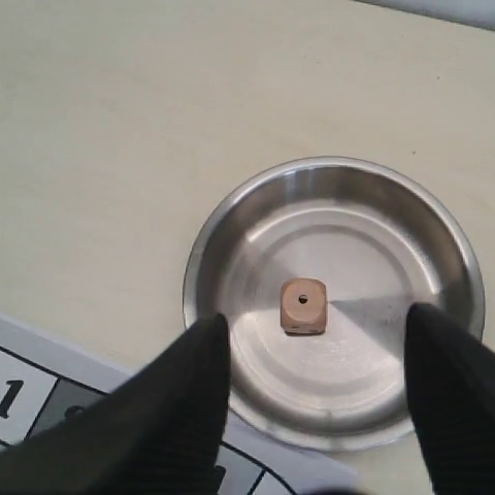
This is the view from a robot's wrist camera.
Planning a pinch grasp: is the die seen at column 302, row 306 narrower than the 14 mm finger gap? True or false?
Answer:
False
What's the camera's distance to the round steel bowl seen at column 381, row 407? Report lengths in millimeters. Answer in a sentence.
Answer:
The camera is separated from the round steel bowl seen at column 381, row 407 by 312 mm.
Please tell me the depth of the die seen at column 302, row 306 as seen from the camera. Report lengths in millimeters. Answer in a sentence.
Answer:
In this image, the depth of the die seen at column 302, row 306 is roughly 308 mm.
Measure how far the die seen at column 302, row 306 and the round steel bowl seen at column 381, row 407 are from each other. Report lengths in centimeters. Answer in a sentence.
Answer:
The distance of the die seen at column 302, row 306 from the round steel bowl seen at column 381, row 407 is about 7.8 cm.
